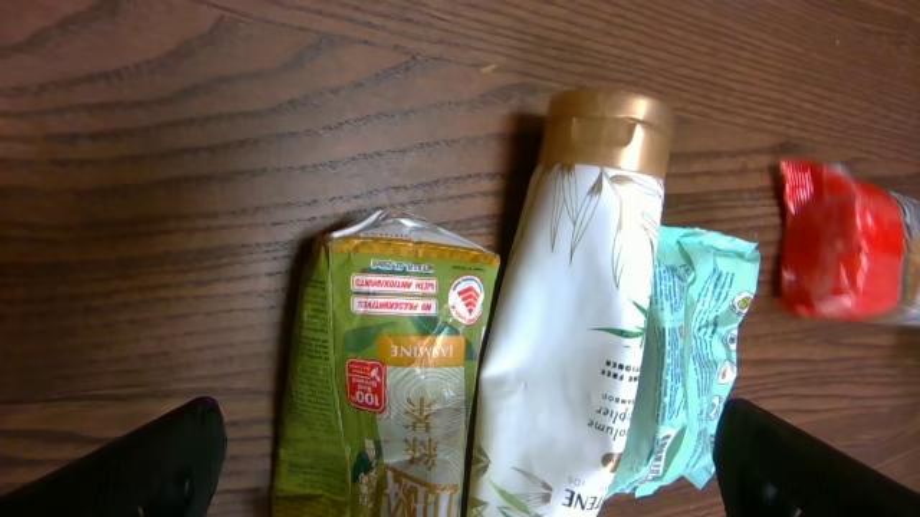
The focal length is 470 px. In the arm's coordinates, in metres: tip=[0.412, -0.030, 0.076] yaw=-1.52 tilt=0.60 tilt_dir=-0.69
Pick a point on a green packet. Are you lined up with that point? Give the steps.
Green packet: pixel (400, 277)
Where the gripper would land, going straight down: (400, 375)
Gap right in the picture ≈ 0.000 m
Gap up in the picture ≈ 0.027 m
Picture right, in the arm's axes = (cos(yaw), sin(yaw)) = (cos(-1.52), sin(-1.52)) = (0.051, -0.999)
Picture up, in the arm's axes = (-sin(yaw), cos(yaw)) = (0.999, 0.051)
Move = gap right × picture right + gap up × picture up = 0.000 × (0.051, -0.999) + 0.027 × (0.999, 0.051) = (0.027, 0.001) m
New position = tip + move = (0.412, -0.030) + (0.027, 0.001) = (0.439, -0.029) m
Distance to move = √(0.027² + 0.001²) = 0.027 m
Lined up (within 0.02 m)? 0.027 ≥ 0.02, so no
